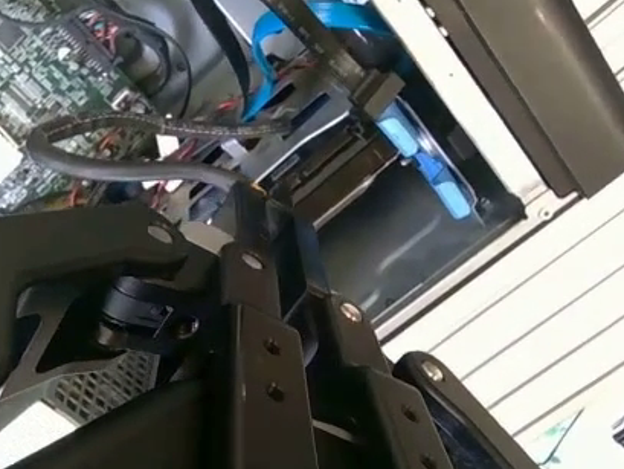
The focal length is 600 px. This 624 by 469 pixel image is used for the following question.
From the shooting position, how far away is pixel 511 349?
460 mm

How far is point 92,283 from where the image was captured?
92mm

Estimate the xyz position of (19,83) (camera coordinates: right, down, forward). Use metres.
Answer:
(-0.155, -0.080, 0.306)

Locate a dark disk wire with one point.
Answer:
(116, 170)

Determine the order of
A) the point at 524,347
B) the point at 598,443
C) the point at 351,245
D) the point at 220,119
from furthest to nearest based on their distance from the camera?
1. the point at 598,443
2. the point at 524,347
3. the point at 351,245
4. the point at 220,119

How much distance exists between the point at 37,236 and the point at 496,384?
0.442 meters

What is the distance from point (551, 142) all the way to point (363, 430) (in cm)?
14.7

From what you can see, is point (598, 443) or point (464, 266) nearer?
point (464, 266)

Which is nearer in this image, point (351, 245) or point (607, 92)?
point (607, 92)

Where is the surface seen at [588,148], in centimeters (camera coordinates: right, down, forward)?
(9.0, -2.8, 20.8)

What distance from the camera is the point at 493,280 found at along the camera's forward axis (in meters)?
0.435

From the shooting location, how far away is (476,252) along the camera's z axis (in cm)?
22.2

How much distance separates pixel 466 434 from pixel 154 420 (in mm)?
57

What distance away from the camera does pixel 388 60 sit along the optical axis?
208 millimetres

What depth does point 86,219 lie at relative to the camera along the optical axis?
96 mm

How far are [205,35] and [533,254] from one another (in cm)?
26.5

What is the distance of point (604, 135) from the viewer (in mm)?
209

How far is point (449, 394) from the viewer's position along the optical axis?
4.39 inches
